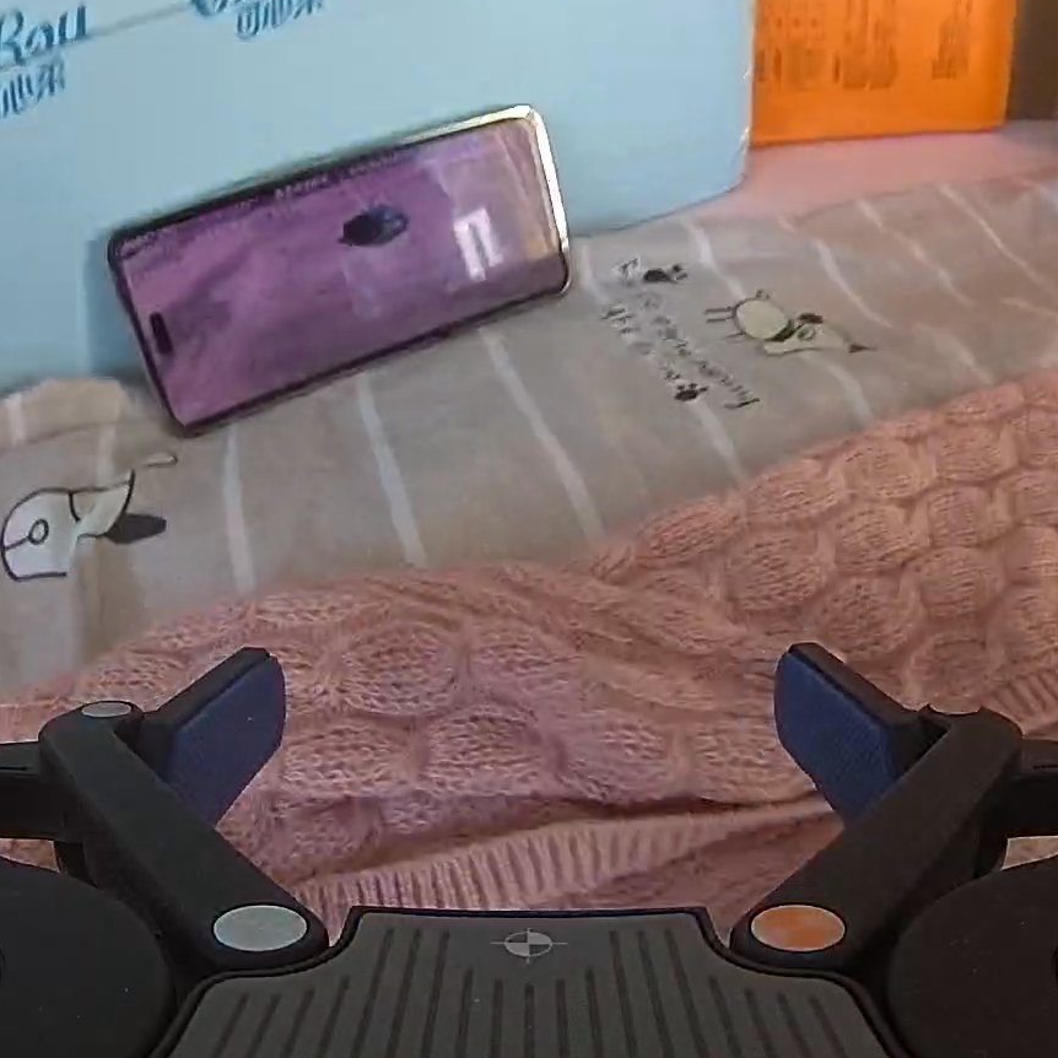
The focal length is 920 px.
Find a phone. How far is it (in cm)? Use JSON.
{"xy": [273, 287], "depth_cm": 29.8}
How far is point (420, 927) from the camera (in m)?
0.061
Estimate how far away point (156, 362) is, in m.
0.286
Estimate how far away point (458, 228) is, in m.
0.323
